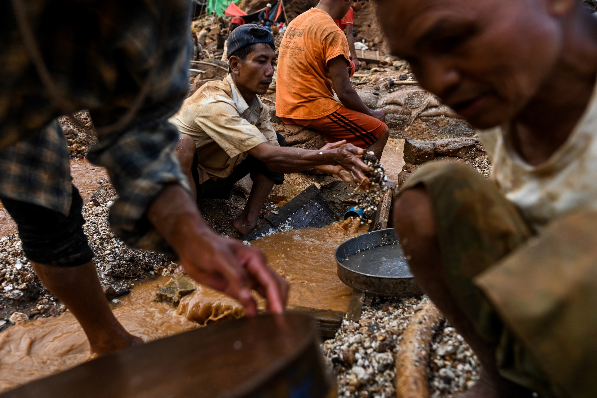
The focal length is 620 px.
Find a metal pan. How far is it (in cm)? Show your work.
Position in the image: (376, 265)
Edges: (340, 245), (422, 291)
Span in the image = sqrt((422 - 340)**2 + (291 - 245)**2) = 94 px
Actual span ~ 37.5 cm
Depth = focal length * actual span / span in the image = 620 * 37.5 / 94 = 247.3 cm
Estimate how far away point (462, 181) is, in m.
1.442
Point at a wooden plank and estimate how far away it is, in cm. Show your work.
Position in the image: (322, 319)
Edges: (289, 305), (340, 326)
Span in the image = sqrt((340 - 289)**2 + (326 - 305)**2) = 55 px
Actual span ~ 17.8 cm
Depth = focal length * actual span / span in the image = 620 * 17.8 / 55 = 200.7 cm
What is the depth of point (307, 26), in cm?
343.7
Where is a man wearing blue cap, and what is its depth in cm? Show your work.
Position in the image: (246, 132)
Edges: (228, 38), (256, 221)
Span in the image = sqrt((256 - 228)**2 + (221 - 38)**2) = 185 px
Actual span ~ 90.0 cm
Depth = focal length * actual span / span in the image = 620 * 90.0 / 185 = 301.6 cm
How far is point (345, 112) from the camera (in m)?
3.472
